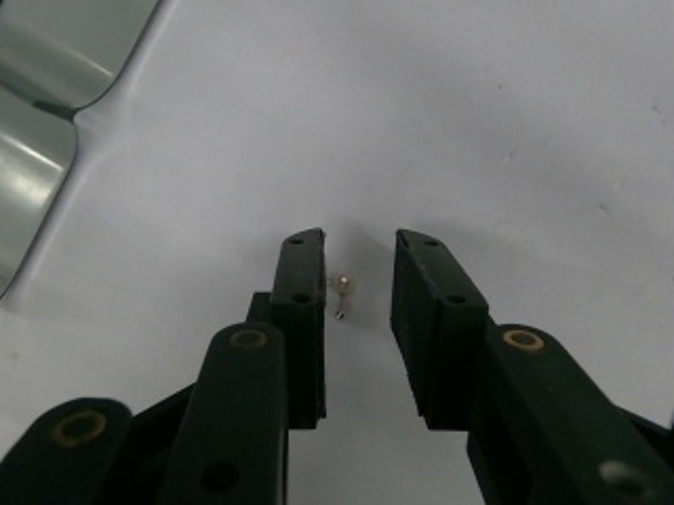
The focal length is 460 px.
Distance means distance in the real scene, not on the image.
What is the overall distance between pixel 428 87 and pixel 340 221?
0.04 m

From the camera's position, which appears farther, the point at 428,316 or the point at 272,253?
the point at 272,253

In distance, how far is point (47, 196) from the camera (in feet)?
0.37

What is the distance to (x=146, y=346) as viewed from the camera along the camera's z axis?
0.396 feet

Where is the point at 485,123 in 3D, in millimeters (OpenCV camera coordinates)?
(37, -32, 114)

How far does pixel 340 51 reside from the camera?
11.2cm

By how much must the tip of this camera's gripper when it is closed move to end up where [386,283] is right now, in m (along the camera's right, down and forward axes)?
(0.008, 0.001, 0.007)

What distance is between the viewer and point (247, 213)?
0.12m

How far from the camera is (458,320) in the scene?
72mm

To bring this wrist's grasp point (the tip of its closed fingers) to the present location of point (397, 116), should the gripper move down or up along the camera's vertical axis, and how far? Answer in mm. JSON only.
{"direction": "up", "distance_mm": 40}

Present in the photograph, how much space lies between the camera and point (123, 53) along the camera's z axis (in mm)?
109

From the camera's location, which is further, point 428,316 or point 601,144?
point 601,144

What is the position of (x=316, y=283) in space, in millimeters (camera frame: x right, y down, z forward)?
(-3, 5, 78)

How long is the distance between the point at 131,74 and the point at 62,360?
0.08m

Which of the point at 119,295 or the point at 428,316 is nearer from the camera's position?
the point at 428,316

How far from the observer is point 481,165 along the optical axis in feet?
0.38

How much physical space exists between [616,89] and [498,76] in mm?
29

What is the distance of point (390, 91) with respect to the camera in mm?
113

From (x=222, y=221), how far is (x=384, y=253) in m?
0.04

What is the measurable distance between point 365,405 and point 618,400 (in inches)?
2.67

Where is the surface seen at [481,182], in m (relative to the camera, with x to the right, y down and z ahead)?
(0.036, -0.018, 0.116)

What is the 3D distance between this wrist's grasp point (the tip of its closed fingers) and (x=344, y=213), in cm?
1.7

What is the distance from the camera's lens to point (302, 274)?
0.263 feet

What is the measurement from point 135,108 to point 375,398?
9.8 cm

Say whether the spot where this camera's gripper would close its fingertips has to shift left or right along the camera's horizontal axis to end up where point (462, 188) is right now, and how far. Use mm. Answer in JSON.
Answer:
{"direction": "right", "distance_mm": 27}
